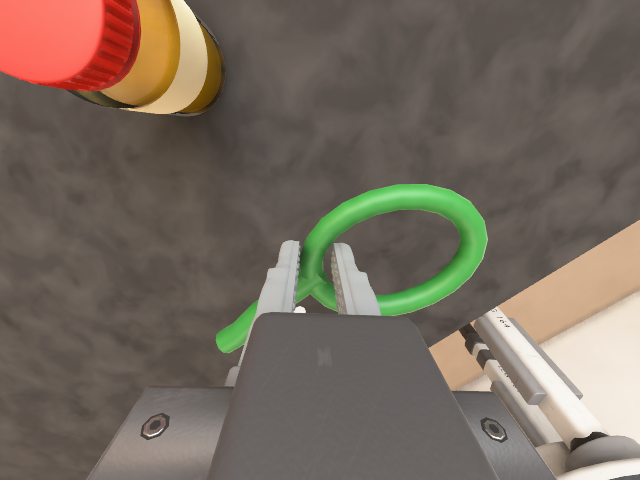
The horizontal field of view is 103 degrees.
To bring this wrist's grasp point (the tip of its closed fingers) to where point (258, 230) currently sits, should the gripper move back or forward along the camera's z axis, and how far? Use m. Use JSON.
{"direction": "forward", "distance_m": 0.102}

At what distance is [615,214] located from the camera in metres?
0.275

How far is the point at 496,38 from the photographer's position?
0.694ft

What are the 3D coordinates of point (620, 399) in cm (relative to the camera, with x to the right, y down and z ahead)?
(120.5, 64.0, 102.9)

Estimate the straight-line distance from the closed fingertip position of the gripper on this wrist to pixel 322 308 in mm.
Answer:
162

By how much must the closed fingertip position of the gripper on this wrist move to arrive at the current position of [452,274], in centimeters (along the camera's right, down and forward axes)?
(9.3, 1.5, 0.6)

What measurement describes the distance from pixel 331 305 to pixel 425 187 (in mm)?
97

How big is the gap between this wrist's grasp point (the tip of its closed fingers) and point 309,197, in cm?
10.4

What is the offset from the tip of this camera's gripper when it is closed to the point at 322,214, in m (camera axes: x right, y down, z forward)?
(0.005, -0.035, 0.097)

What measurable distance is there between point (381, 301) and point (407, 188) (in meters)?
0.081

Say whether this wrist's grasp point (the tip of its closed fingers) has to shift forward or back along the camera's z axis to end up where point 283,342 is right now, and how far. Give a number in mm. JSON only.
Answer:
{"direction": "back", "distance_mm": 126}

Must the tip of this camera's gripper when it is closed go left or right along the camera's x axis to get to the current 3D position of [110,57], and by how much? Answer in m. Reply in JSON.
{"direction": "left", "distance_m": 0.086}

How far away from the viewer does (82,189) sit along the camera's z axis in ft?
0.817

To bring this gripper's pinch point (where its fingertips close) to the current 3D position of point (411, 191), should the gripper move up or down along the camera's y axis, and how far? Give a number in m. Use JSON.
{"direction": "up", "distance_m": 0.037}

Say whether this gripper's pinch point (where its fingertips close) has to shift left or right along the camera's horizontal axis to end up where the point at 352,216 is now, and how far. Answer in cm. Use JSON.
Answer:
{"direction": "right", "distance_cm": 2.2}

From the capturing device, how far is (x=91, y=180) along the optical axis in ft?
0.807

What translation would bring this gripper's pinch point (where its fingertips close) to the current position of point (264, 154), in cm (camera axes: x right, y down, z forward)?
(-4.9, -8.9, 7.3)

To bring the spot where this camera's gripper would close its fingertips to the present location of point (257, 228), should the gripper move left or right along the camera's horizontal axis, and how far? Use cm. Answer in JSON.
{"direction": "left", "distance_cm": 6.3}

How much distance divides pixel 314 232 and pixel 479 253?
0.353 ft

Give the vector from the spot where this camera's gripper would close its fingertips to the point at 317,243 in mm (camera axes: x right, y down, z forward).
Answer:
(1, -7, -11)
